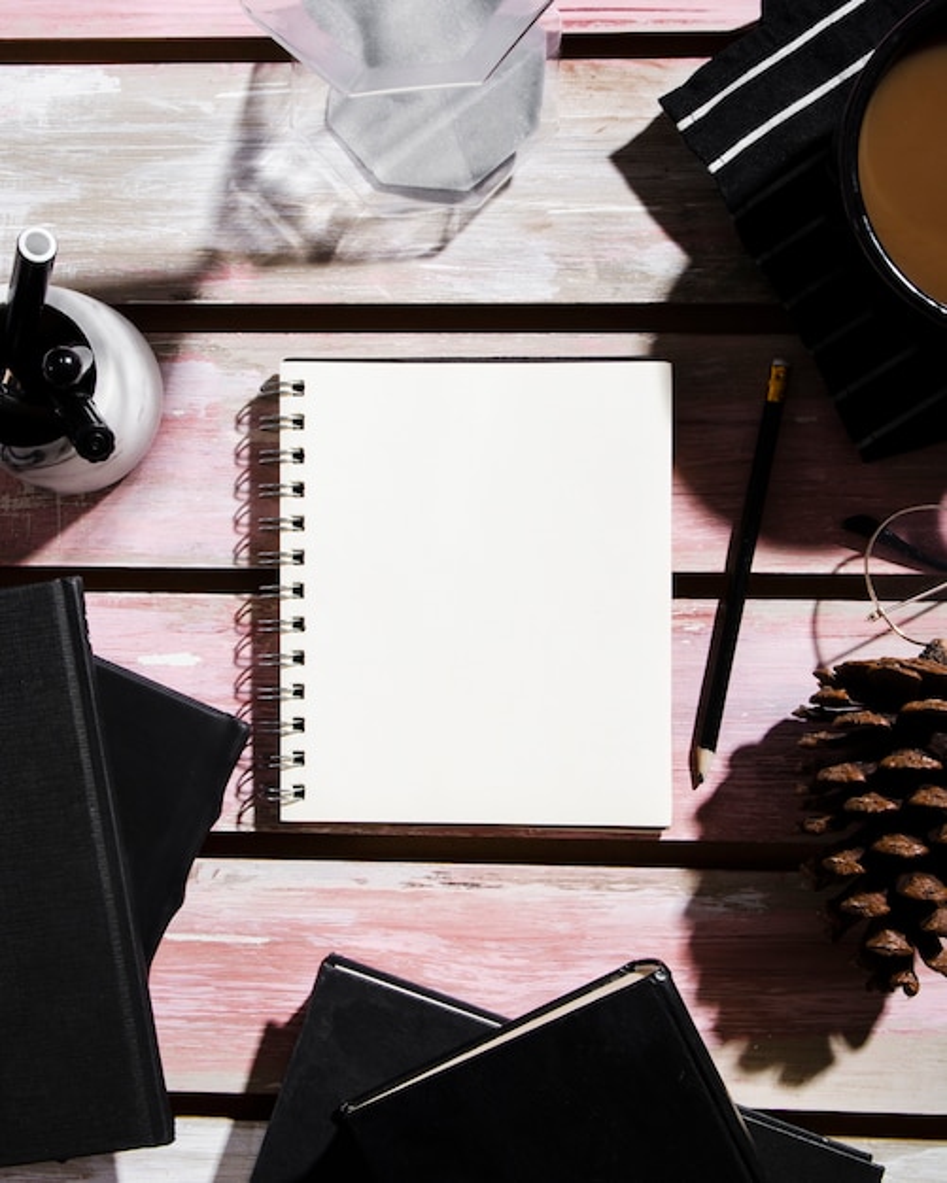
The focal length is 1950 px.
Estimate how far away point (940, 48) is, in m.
0.741
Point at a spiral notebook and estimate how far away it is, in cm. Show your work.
Location: (475, 594)
Opposite edges: (471, 363), (479, 824)
Size in the image = sqrt((479 - 471)^2 + (824 - 363)^2) = 461 px
Real size: about 19.7 cm
Distance from the camera = focal length * real size / size in the image = 1950 * 19.7 / 461 = 83.3 cm
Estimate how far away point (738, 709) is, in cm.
84.7
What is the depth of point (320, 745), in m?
0.836
